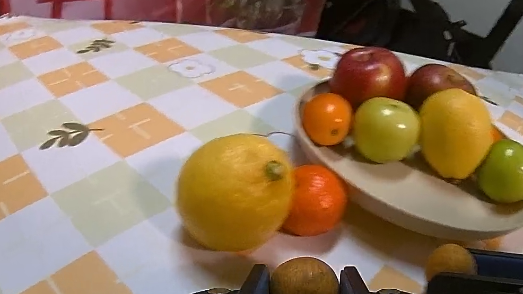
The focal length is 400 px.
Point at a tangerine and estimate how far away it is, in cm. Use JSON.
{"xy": [316, 199], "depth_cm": 19.4}
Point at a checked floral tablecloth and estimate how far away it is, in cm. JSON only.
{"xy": [45, 120], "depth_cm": 24.2}
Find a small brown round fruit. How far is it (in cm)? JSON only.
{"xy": [305, 287], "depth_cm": 13.4}
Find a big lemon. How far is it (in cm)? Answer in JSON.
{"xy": [234, 192], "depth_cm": 15.1}
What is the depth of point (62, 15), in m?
0.669
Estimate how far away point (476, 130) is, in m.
0.243
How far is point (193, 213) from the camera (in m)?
0.156
